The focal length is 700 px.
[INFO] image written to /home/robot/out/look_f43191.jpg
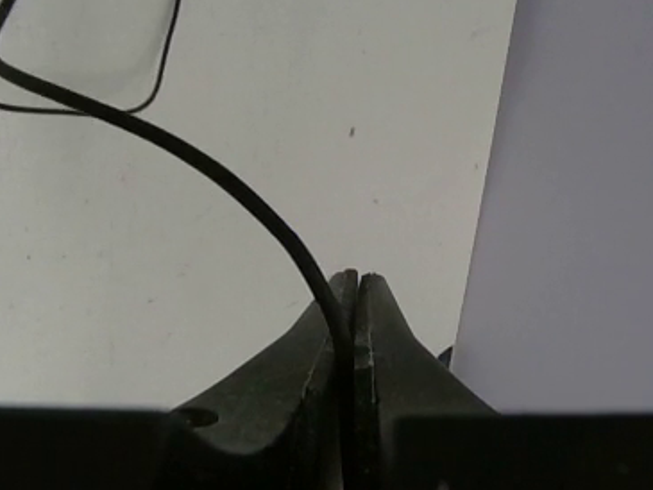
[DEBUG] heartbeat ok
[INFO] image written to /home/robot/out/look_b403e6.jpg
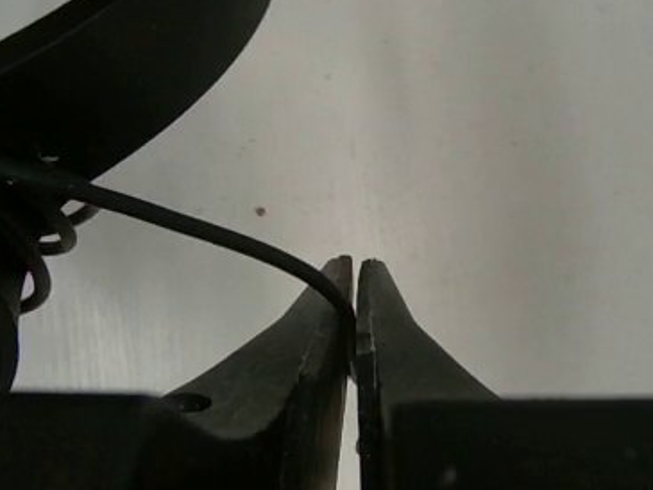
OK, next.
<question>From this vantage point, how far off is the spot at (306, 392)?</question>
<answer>Around 3.3 in</answer>
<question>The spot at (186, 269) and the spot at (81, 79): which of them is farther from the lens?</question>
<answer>The spot at (186, 269)</answer>
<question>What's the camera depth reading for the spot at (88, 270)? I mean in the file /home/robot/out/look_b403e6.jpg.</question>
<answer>Around 13.1 in</answer>
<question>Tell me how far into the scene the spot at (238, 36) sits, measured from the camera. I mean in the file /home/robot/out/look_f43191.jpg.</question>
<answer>Around 15.0 in</answer>
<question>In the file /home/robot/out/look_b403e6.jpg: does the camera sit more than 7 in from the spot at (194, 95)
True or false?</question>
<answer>False</answer>
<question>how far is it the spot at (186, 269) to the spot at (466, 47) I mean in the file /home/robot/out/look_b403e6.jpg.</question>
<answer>Around 6.9 in</answer>
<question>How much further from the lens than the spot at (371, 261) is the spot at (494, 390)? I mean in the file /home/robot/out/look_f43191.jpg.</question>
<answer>Around 7.3 in</answer>
